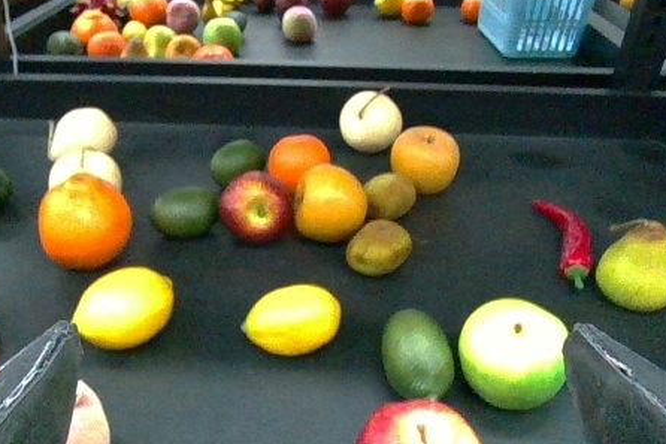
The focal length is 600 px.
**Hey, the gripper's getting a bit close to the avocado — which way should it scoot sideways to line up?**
right

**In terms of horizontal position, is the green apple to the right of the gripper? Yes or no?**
Yes

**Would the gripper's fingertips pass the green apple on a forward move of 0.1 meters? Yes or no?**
No

